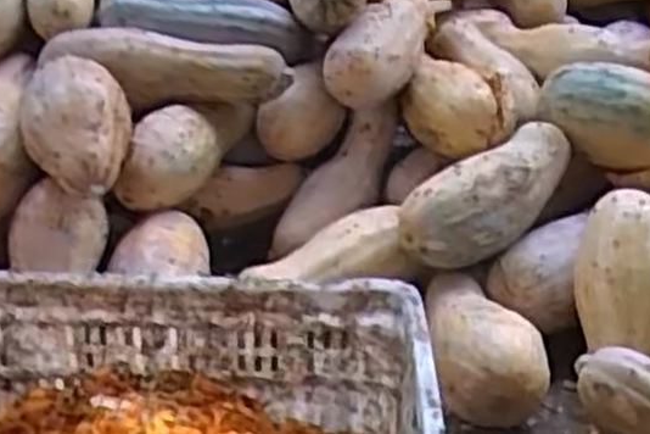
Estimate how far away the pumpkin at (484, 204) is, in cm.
121.3
